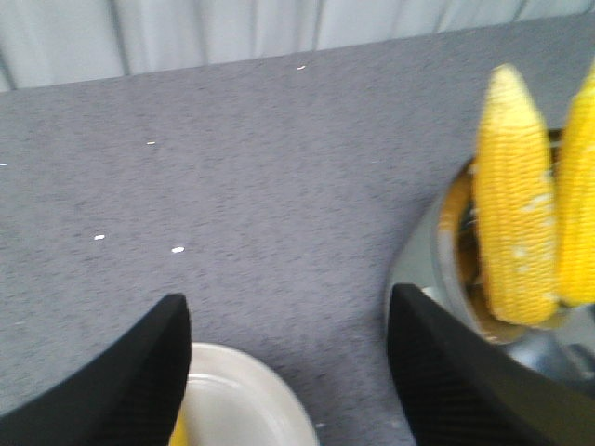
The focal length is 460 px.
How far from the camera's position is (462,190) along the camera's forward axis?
0.316 metres

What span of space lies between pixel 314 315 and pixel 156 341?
321mm

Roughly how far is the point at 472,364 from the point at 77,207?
17.46 inches

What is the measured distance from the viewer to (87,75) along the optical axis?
1.830 ft

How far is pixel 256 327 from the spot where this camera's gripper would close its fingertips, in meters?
0.281

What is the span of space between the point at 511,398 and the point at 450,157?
0.480 metres

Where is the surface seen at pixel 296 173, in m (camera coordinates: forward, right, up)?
(0.495, 0.007, 0.033)

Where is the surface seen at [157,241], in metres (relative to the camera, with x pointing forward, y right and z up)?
(0.436, -0.124, -0.035)

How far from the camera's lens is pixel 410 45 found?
2.094 feet

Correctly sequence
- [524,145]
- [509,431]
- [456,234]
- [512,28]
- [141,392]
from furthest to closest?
[512,28] → [456,234] → [524,145] → [141,392] → [509,431]

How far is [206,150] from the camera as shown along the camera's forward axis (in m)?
0.506

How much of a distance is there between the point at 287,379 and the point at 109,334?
0.151 meters

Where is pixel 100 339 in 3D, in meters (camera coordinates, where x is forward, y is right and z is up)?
(0.378, -0.153, -0.110)

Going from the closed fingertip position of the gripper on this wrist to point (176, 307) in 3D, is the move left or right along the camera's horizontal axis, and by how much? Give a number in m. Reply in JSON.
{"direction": "left", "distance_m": 0.026}

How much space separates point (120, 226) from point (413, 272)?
282 millimetres

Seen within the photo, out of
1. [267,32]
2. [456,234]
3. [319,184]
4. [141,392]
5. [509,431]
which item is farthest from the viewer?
[267,32]

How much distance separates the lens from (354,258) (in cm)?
43.6

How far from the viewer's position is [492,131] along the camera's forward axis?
0.953ft

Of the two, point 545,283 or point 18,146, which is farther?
point 18,146

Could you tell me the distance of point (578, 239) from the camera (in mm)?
326

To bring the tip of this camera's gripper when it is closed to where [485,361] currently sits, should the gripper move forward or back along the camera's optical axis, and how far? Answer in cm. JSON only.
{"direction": "back", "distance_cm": 3.9}

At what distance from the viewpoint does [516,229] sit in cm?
30.0

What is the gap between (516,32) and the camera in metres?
0.669

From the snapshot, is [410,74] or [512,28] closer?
[410,74]

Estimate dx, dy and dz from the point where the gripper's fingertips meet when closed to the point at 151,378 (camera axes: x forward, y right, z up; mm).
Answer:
(-33, -26, -3)

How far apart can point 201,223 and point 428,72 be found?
1.196 ft

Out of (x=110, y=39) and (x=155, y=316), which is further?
(x=110, y=39)
